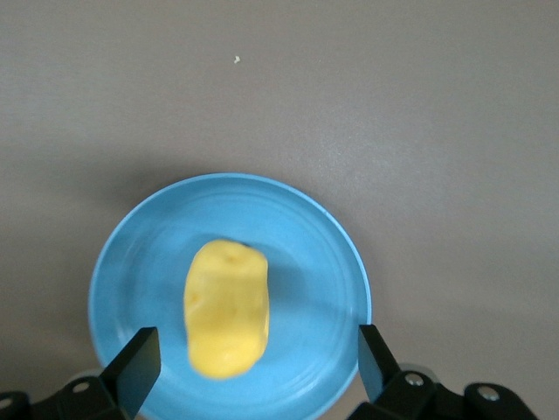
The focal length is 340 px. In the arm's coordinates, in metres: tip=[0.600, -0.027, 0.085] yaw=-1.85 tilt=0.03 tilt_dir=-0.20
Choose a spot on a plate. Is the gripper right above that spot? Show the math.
Plate: at (319, 292)
Spot straight below the gripper: (264, 295)
Gap right in the picture ~ 0.040 m
Gap up in the picture ~ -0.008 m
Picture right, in the arm's axes = (cos(yaw), sin(yaw)) = (cos(-1.85), sin(-1.85)) = (-0.276, -0.961)
Picture up, in the arm's axes = (-sin(yaw), cos(yaw)) = (0.961, -0.276)
Move = gap right * picture right + gap up * picture up = 0.040 * (-0.276, -0.961) + (-0.008) * (0.961, -0.276) = (-0.019, -0.036) m
New position = tip + move = (0.600, -0.027) + (-0.019, -0.036) = (0.581, -0.063) m
Distance to move = sqrt((-0.019)**2 + (-0.036)**2) = 0.041 m
Lined up (within 0.02 m)? 0.041 >= 0.02, so no
